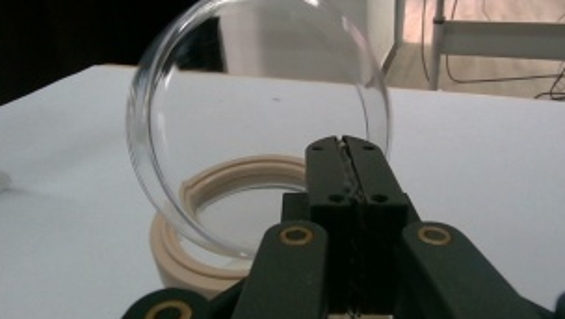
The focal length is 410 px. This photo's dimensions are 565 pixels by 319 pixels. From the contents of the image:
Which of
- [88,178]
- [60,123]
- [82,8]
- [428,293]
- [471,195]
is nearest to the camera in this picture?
[428,293]

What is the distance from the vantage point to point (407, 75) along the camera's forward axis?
7.080ft

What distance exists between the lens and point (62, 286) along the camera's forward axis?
0.867 ft

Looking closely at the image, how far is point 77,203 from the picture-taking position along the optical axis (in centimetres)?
33.9

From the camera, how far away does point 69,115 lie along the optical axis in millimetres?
486

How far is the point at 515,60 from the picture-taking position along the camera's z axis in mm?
2196

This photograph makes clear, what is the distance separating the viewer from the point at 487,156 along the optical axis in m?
0.333

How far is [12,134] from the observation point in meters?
0.458

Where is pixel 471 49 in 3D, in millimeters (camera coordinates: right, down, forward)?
(771, -452, 1588)

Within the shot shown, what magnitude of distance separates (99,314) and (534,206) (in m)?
0.291

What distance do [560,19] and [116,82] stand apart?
120.49 inches

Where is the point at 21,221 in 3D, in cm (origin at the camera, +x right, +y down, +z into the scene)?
(-20.2, 4.8, 32.5)

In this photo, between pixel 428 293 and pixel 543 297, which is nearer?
pixel 428 293

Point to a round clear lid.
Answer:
(255, 110)

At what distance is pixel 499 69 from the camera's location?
83.56 inches

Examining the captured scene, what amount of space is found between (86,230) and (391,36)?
2.244 metres

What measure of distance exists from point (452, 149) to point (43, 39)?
1.419 metres

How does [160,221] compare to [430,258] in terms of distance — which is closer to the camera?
[430,258]
